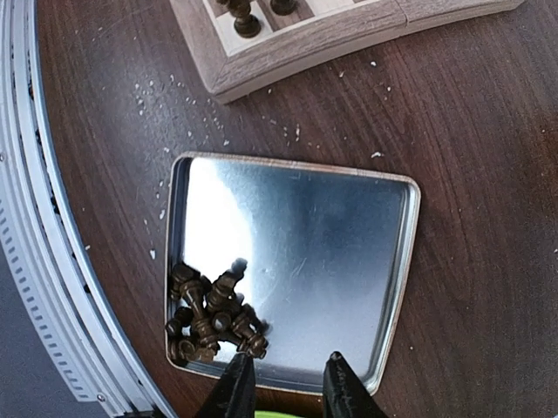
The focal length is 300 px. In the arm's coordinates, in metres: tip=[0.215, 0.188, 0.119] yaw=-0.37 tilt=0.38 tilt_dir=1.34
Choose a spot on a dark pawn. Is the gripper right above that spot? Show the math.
Dark pawn: at (247, 23)
Spot straight below the gripper: (296, 278)
Gap right in the image ≈ -0.024 m
Gap up in the image ≈ 0.164 m
Image right, in the arm's axes = (cos(yaw), sin(yaw)) = (cos(-0.37), sin(-0.37)) = (0.932, -0.362)
Image up, in the arm's axes = (-sin(yaw), cos(yaw)) = (0.362, 0.932)
Move = gap right × image right + gap up × image up = -0.024 × (0.932, -0.362) + 0.164 × (0.362, 0.932) = (0.037, 0.162) m
Target = tip + move = (0.215, 0.188) + (0.037, 0.162) = (0.252, 0.350) m
Distance to move = √(0.037² + 0.162²) = 0.166 m
Lined up (within 0.02 m)? 0.166 ≥ 0.02, so no
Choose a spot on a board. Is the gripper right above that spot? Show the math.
Board: at (323, 30)
Spot straight below the gripper: (296, 278)
Gap right in the image ≈ 0.023 m
Gap up in the image ≈ 0.163 m
Image right, in the arm's axes = (cos(yaw), sin(yaw)) = (cos(-0.37), sin(-0.37)) = (0.932, -0.362)
Image up, in the arm's axes = (-sin(yaw), cos(yaw)) = (0.362, 0.932)
Move = gap right × image right + gap up × image up = 0.023 × (0.932, -0.362) + 0.163 × (0.362, 0.932) = (0.080, 0.144) m
Target = tip + move = (0.215, 0.188) + (0.080, 0.144) = (0.295, 0.332) m
Distance to move = √(0.080² + 0.144²) = 0.165 m
Lined up (within 0.02 m)? 0.165 ≥ 0.02, so no
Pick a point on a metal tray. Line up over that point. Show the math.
Metal tray: at (323, 232)
Spot straight below the gripper: (296, 278)
Gap right in the image ≈ 0.018 m
Gap up in the image ≈ 0.033 m
Image right, in the arm's axes = (cos(yaw), sin(yaw)) = (cos(-0.37), sin(-0.37)) = (0.932, -0.362)
Image up, in the arm's axes = (-sin(yaw), cos(yaw)) = (0.362, 0.932)
Move = gap right × image right + gap up × image up = 0.018 × (0.932, -0.362) + 0.033 × (0.362, 0.932) = (0.029, 0.024) m
Target = tip + move = (0.215, 0.188) + (0.029, 0.024) = (0.244, 0.212) m
Distance to move = √(0.029² + 0.024²) = 0.038 m
Lined up before moving (within 0.02 m)? 0.038 ≥ 0.02, so no
